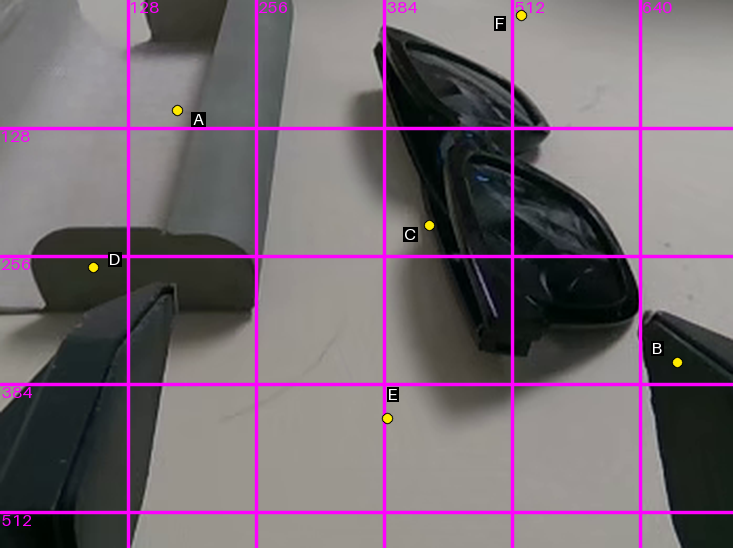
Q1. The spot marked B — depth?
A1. Around 11.5 centimeters.

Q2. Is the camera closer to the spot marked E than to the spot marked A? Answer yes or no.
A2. yes

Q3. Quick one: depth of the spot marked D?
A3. 20.8 centimeters.

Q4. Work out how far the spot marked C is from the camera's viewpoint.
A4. Roughly 24.7 centimeters from the viewpoint.

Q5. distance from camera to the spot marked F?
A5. Estimated at 34.5 centimeters.

